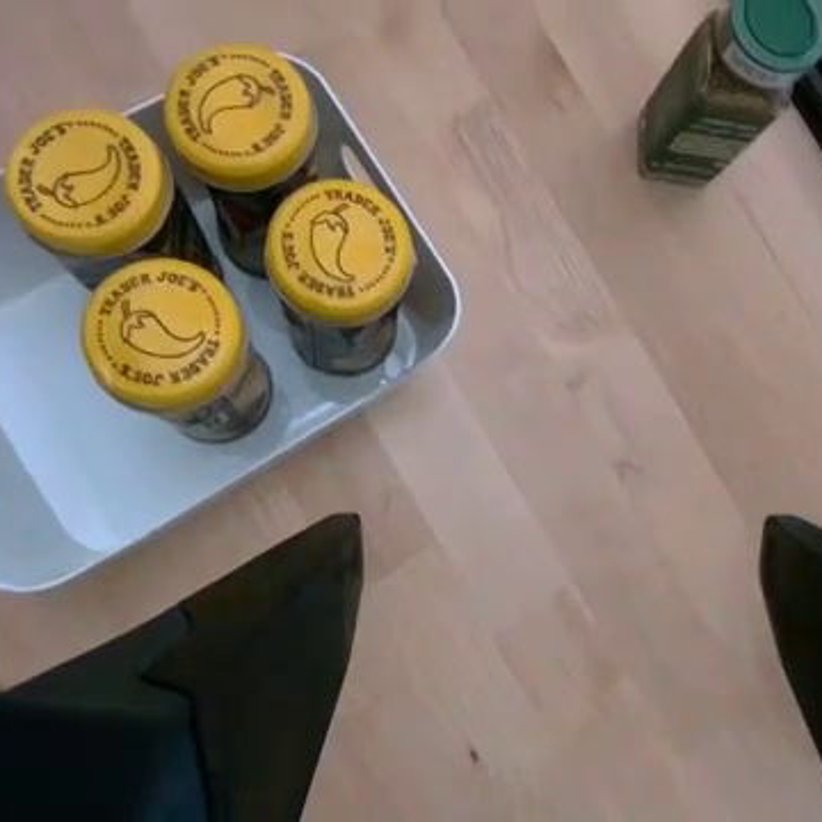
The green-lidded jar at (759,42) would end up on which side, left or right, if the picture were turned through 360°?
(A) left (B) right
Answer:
(B) right
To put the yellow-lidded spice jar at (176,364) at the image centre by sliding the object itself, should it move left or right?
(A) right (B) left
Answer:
(A) right
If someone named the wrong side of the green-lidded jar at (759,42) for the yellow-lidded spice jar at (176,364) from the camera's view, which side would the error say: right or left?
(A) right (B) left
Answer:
(A) right
